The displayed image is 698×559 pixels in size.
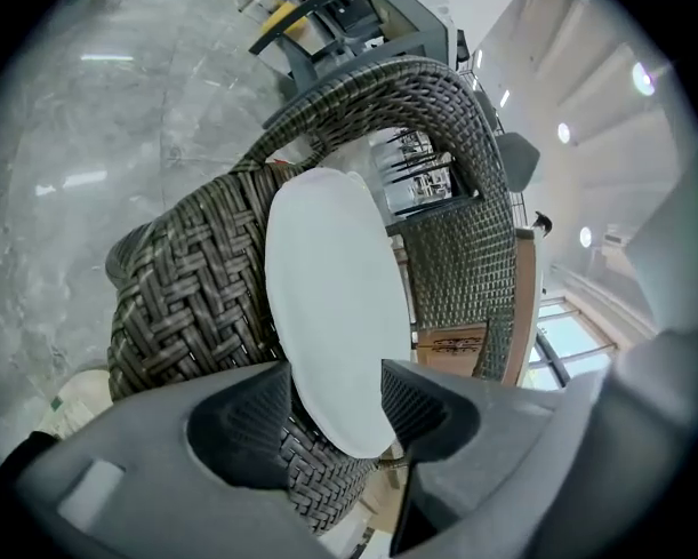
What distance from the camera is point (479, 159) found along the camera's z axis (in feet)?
0.687

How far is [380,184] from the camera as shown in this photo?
85.1 cm

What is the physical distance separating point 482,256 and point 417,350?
36.9 cm

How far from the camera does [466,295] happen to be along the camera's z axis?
0.348m

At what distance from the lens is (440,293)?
360 millimetres

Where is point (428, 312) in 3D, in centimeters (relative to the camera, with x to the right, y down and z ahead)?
(18.3, 7.6, 37.5)

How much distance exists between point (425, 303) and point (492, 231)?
8.37 inches

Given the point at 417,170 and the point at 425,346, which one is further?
the point at 417,170

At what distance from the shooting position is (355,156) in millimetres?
840

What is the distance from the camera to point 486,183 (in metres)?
0.242

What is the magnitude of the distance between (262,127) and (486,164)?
31.81 inches

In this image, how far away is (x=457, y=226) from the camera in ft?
0.990

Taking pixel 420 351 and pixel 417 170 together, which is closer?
pixel 420 351

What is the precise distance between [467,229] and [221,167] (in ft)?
2.264

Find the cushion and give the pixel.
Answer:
(323, 297)

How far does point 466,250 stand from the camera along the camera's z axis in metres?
0.320

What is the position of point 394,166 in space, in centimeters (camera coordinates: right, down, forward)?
(36.6, -88.8, 119.8)

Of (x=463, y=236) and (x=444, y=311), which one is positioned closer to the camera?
(x=463, y=236)
